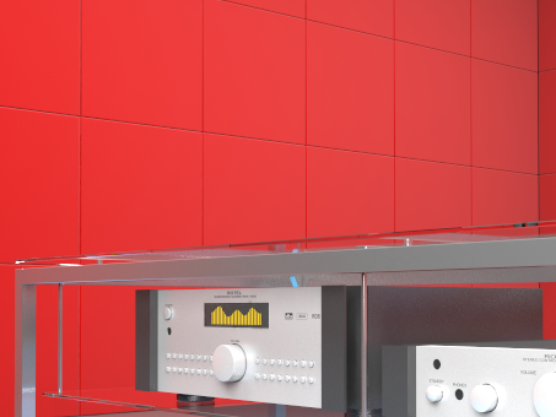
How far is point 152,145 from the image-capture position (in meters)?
3.86

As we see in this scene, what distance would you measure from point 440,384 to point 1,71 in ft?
8.83

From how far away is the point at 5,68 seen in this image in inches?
139

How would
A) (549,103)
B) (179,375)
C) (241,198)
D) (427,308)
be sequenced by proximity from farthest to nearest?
(549,103) → (241,198) → (179,375) → (427,308)

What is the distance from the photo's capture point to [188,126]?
3.96m

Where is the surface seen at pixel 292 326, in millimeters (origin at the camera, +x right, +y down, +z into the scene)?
(18, 142, 1293)

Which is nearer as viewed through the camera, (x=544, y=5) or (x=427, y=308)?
(x=427, y=308)

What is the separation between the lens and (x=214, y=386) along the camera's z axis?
4.62 ft

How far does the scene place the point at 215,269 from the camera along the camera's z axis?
4.41ft

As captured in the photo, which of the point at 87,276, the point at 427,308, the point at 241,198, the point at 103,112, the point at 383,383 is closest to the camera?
the point at 383,383

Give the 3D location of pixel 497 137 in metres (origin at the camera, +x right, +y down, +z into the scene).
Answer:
(1.03, -0.33, 5.09)

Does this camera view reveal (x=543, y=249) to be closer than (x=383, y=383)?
Yes

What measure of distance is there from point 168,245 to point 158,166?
28 cm

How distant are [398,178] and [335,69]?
550 mm

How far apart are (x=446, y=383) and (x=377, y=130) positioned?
3525 mm

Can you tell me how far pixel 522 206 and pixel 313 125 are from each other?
53.2 inches

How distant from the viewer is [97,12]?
3.76 metres

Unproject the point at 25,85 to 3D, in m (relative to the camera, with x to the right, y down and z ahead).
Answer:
(-0.81, -0.39, 3.56)

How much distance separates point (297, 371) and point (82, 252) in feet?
8.08

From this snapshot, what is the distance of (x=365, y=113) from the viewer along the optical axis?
454 cm

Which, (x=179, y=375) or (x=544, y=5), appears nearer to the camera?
(x=179, y=375)

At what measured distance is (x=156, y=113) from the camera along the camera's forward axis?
388cm

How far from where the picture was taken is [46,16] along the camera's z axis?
143 inches
